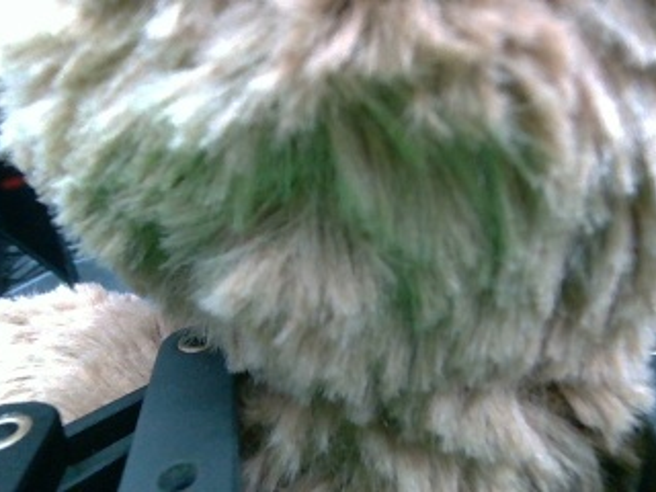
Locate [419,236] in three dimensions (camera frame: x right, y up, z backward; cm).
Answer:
(1.1, 0.1, -5.2)

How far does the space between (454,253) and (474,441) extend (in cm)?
2.7

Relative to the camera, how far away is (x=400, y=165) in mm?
49

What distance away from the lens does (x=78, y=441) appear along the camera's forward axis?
0.07 meters

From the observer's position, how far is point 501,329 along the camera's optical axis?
0.181 feet

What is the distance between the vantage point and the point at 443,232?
0.168 feet

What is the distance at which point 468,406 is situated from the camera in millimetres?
60

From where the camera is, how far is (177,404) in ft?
0.21

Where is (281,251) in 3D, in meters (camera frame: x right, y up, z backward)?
(-0.006, -0.001, -0.056)

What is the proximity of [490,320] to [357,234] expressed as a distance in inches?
0.79

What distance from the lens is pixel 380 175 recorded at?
50mm

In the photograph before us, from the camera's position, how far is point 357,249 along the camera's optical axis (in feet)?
0.18

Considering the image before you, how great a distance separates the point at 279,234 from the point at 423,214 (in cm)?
1.8

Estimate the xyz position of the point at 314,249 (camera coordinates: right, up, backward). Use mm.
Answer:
(-2, 0, -55)

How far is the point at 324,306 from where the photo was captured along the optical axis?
56 millimetres
